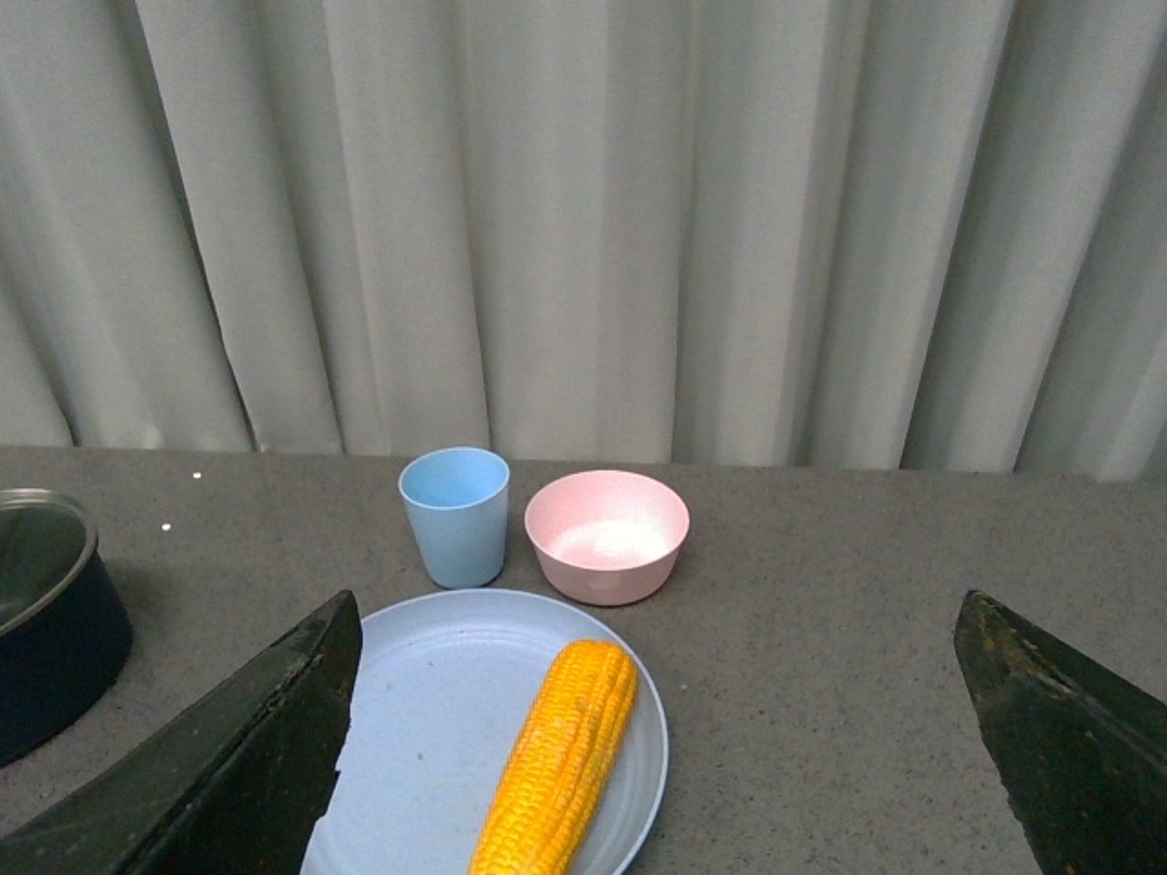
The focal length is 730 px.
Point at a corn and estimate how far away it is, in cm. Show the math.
Position in the image: (566, 751)
Edges: (515, 749), (604, 781)
Apparent span = √((604 − 515)² + (781 − 749)²) = 95 px
True span ≈ 4.7 cm
Depth = focal length × true span ÷ apparent span = 730 × 4.7 ÷ 95 = 36.1 cm
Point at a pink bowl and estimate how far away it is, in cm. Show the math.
Position in the image: (606, 529)
Edges: (529, 537), (684, 537)
Apparent span = 684 − 529 = 155 px
True span ≈ 11.5 cm
Depth = focal length × true span ÷ apparent span = 730 × 11.5 ÷ 155 = 54.2 cm
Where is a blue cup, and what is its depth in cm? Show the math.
Position in the image: (451, 487)
Edges: (409, 517), (506, 517)
Apparent span = 506 − 409 = 97 px
True span ≈ 6.6 cm
Depth = focal length × true span ÷ apparent span = 730 × 6.6 ÷ 97 = 49.7 cm
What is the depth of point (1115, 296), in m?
0.59
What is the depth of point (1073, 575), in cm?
54.4
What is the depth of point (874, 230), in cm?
59.1
